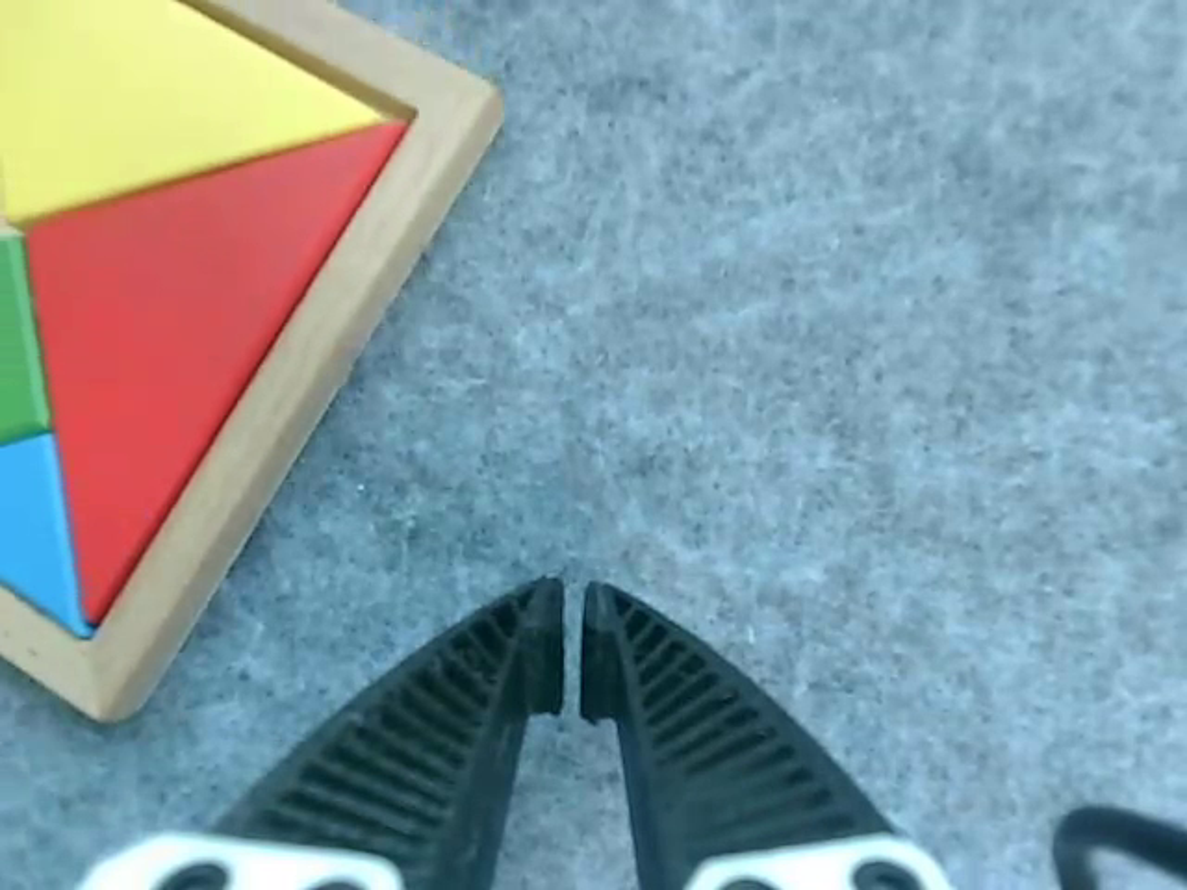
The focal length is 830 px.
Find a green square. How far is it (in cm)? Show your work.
Location: (23, 381)
Edge pixels: (25, 253), (25, 436)
Apparent size = 436 - 253 = 183 px
Actual size: about 3.1 cm
Distance = focal length * actual size / apparent size = 830 * 3.1 / 183 = 14.1 cm
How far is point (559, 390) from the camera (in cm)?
14.2
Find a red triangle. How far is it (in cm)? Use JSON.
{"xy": [167, 288], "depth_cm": 13.9}
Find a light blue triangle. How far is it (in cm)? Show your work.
Location: (39, 573)
Edge pixels: (14, 442), (48, 614)
Apparent size = sqrt((48 - 14)^2 + (614 - 442)^2) = 175 px
Actual size: about 2.9 cm
Distance = focal length * actual size / apparent size = 830 * 2.9 / 175 = 13.8 cm
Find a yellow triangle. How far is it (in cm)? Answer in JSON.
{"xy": [125, 93], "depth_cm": 14.4}
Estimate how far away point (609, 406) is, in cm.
14.1
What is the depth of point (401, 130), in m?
0.142
